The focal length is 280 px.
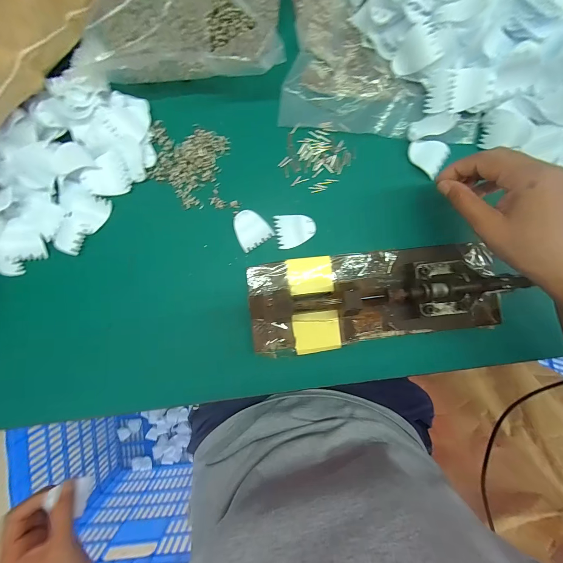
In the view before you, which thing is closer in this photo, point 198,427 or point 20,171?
point 20,171

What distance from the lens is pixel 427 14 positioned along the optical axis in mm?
282

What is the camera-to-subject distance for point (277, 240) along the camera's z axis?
0.322 meters

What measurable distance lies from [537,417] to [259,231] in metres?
0.637

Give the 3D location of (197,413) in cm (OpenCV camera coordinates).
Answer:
(-14.3, 22.5, 47.6)

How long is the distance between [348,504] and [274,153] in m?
0.353

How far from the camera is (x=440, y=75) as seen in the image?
0.303m

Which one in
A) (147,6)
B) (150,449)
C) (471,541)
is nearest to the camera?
(471,541)

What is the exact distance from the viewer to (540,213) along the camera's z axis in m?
0.217

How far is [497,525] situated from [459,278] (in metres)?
0.526

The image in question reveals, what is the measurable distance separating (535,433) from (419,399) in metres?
0.280

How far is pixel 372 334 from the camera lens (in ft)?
1.042

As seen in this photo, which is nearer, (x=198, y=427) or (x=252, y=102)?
(x=252, y=102)

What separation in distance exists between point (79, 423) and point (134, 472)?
0.933 feet

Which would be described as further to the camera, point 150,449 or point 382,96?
point 150,449

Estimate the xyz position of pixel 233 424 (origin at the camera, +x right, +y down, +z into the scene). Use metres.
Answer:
(-0.071, 0.211, 0.411)

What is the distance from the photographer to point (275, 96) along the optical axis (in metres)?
0.334

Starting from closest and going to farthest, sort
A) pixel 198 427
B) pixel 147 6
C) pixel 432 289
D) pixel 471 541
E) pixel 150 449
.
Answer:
pixel 471 541 → pixel 432 289 → pixel 147 6 → pixel 198 427 → pixel 150 449

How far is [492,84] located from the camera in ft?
0.956

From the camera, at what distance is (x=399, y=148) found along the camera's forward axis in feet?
1.077

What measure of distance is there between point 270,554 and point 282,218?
0.296 metres

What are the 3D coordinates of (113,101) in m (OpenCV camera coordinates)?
(-0.190, -0.204, 0.315)

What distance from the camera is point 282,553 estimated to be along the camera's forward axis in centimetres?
19.7
